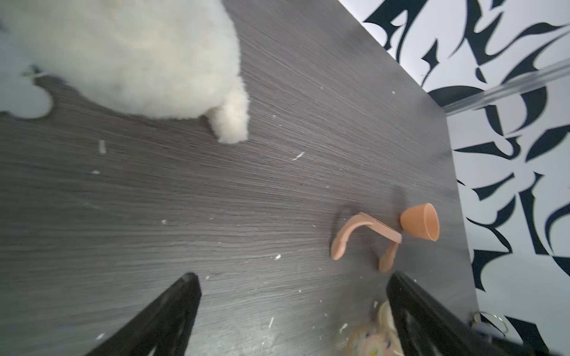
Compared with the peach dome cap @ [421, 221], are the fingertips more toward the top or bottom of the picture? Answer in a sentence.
The fingertips are nearer the bottom of the picture than the peach dome cap @ [421, 221].
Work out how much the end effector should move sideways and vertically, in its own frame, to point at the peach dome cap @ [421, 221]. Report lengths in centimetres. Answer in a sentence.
Aligning the claw with the peach dome cap @ [421, 221] in the gripper frame takes 23.2 centimetres right and 14.5 centimetres down.
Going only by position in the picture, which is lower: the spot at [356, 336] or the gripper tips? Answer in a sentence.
The spot at [356, 336] is lower in the picture.
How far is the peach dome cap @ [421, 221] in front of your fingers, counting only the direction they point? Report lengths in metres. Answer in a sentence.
The approach-axis offset between the TCP and the peach dome cap @ [421, 221] is 0.214 metres.
